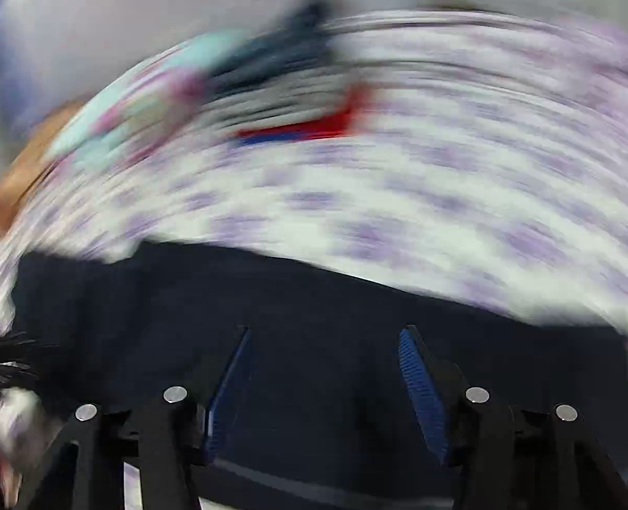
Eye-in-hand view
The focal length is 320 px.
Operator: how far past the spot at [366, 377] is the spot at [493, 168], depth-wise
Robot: approximately 0.11 m
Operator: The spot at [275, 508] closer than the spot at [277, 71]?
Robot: yes
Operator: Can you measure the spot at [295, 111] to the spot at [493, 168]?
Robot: approximately 0.27 m
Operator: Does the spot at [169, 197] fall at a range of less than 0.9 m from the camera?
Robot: yes
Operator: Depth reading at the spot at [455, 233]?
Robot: approximately 0.28 m
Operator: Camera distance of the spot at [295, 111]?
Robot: approximately 0.42 m
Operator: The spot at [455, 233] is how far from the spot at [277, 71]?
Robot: approximately 0.32 m
